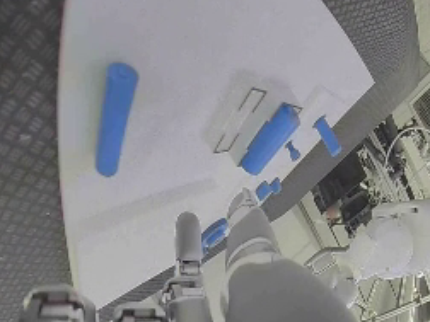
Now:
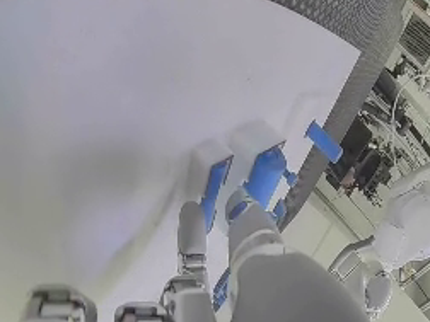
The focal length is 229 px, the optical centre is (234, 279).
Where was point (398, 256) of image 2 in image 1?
[367, 265]
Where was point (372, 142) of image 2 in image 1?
[364, 182]
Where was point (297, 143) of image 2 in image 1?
[306, 130]
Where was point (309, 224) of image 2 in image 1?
[292, 234]
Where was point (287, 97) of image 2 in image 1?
[310, 80]
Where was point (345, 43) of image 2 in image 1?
[363, 65]
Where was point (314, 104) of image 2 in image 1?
[328, 100]
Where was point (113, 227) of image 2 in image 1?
[172, 86]
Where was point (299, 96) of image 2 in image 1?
[318, 85]
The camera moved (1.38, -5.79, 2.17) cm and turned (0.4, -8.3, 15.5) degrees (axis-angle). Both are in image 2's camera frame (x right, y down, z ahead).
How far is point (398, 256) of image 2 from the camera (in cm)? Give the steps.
Same point in image 1: (367, 265)
Lens distortion: too large to triangulate
Depth by eye ≈ 30.2 cm
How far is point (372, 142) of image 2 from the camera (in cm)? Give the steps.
Same point in image 1: (364, 182)
Lens distortion: too large to triangulate
Depth by eye ≈ 139.1 cm
